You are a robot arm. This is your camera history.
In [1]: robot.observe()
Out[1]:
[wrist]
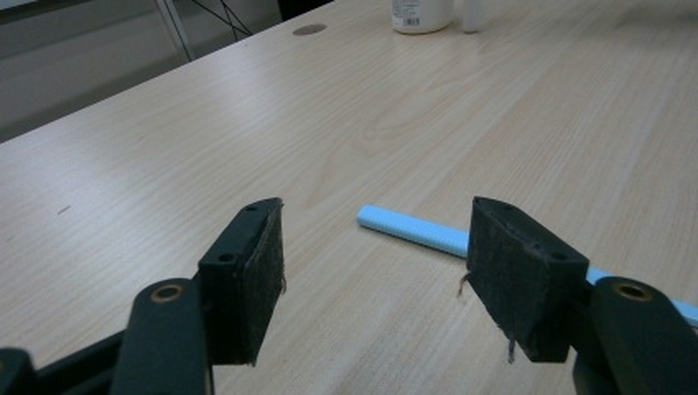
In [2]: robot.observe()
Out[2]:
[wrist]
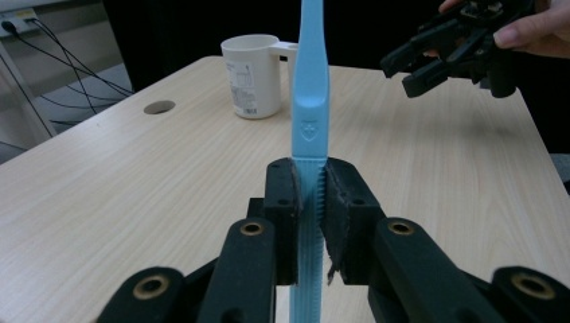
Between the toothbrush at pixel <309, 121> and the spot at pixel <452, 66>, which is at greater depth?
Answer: the spot at pixel <452, 66>
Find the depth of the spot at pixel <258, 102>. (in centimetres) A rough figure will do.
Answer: 39 cm
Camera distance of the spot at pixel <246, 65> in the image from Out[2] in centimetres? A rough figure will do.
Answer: 36 cm
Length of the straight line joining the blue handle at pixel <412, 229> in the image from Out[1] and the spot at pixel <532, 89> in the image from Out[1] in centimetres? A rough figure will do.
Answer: 18 cm
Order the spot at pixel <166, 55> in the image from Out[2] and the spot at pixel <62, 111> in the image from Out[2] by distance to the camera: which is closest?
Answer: the spot at pixel <166, 55> in the image from Out[2]
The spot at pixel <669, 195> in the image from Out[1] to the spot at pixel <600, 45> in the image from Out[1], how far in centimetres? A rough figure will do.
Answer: 20 cm
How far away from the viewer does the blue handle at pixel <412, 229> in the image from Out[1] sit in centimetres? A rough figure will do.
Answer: 17 cm
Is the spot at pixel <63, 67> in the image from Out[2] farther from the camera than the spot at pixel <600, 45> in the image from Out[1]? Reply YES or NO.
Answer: YES
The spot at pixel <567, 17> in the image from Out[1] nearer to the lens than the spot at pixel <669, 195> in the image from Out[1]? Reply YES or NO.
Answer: NO
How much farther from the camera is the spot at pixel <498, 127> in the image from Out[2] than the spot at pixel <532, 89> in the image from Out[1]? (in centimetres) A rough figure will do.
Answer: 10 cm
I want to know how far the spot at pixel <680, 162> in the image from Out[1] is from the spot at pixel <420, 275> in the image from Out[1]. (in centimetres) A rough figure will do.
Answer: 16 cm
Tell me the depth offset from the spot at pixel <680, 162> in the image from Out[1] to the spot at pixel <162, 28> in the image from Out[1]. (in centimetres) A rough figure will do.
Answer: 116 cm
